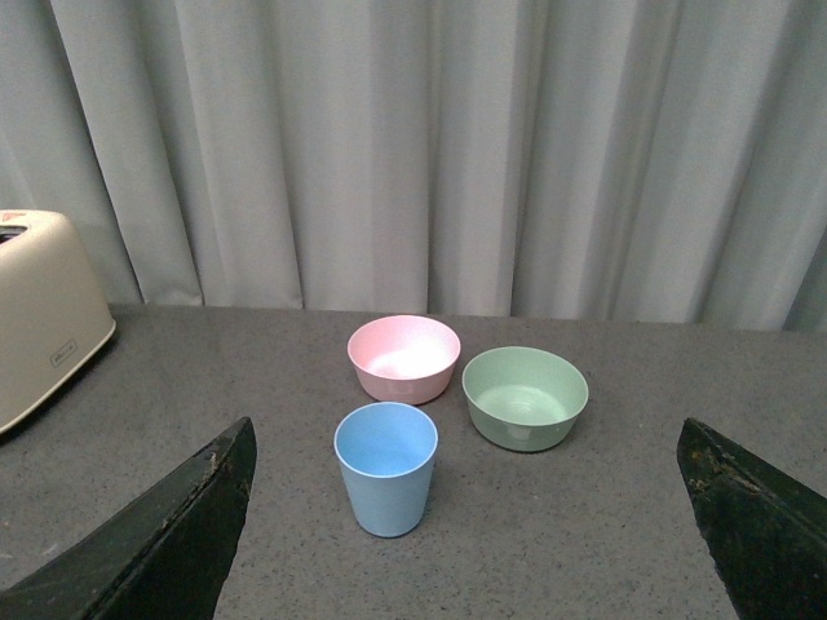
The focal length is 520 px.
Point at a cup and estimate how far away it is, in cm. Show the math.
Location: (385, 442)
Edges: (368, 531), (393, 402)
Size in pixels = √((393 - 368)² + (531 - 402)²) = 131 px
True size ≈ 10.1 cm
Depth = focal length × true size / size in pixels = 520 × 10.1 / 131 = 40.1 cm
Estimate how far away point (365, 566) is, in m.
0.382
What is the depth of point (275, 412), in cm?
53.0
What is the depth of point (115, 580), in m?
0.061
